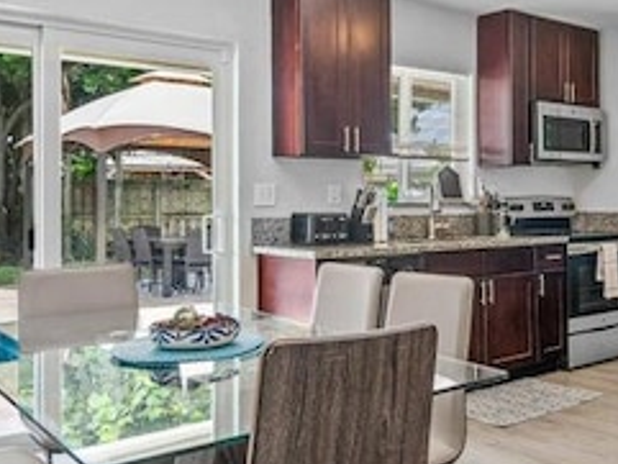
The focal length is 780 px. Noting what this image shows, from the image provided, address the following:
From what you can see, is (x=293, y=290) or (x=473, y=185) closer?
(x=293, y=290)

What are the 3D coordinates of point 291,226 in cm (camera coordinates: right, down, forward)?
(-8, -4, 466)

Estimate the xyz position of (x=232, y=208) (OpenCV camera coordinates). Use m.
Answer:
(-0.39, -0.13, 4.51)

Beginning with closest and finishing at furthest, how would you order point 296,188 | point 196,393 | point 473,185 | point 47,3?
point 196,393
point 47,3
point 296,188
point 473,185

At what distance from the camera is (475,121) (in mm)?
5493

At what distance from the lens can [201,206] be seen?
451cm

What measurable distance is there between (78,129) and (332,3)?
57.4 inches

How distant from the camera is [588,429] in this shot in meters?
3.76

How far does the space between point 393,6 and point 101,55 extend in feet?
6.26

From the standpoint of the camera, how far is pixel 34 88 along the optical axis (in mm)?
4026

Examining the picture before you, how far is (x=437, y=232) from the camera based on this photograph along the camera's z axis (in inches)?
208

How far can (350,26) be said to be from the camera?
175 inches

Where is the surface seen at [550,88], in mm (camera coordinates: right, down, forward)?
(1735, -1038, 5409)

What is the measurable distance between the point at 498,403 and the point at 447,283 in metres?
2.10

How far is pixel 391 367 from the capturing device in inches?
62.4

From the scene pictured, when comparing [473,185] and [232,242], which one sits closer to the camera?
[232,242]

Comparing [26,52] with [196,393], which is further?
[26,52]

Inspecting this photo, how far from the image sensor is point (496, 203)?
5.47m

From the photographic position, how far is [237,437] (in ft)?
5.48

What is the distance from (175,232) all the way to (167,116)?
2.02ft

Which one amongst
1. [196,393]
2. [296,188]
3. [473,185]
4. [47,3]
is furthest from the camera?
[473,185]

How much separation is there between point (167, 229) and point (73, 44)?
102 cm

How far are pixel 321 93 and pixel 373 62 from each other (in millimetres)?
401
